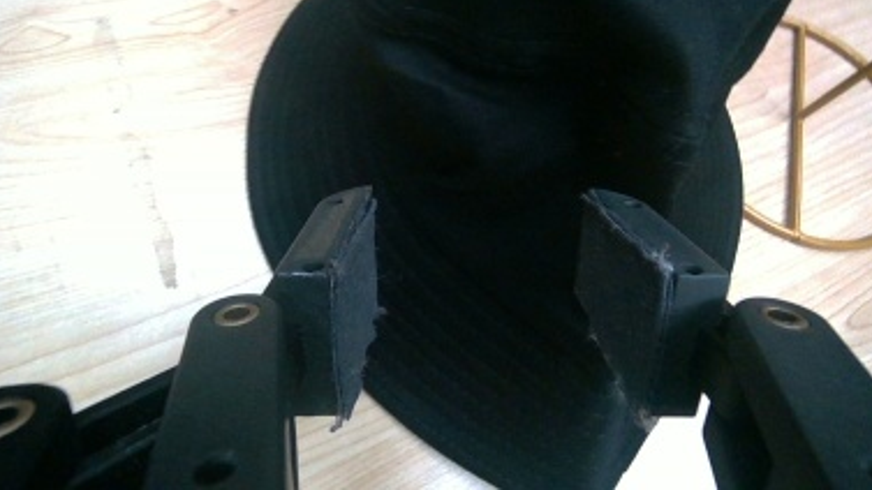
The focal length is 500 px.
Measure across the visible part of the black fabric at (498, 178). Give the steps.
True span: about 24.9 cm
Endpoints: (250, 124), (735, 231)
Span in the image = sqrt((735 - 250)^2 + (231 - 124)^2) = 497 px
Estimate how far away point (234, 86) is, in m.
0.256
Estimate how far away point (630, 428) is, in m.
0.203
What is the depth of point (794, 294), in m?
0.251
